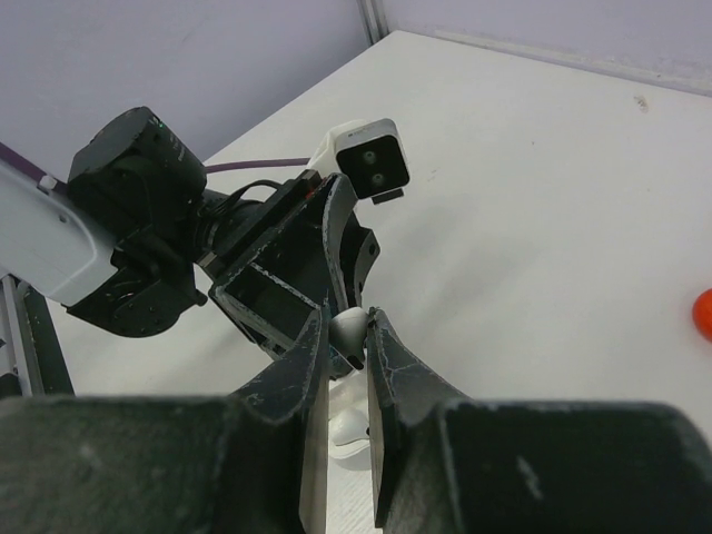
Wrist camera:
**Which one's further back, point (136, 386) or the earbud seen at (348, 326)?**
That would be point (136, 386).

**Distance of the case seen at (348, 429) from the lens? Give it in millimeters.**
The depth is 178 millimeters.

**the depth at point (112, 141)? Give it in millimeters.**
Somewhere near 255 millimeters.

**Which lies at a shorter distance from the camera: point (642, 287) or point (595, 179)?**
Point (642, 287), by the look of it.

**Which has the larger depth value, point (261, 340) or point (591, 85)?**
Point (591, 85).

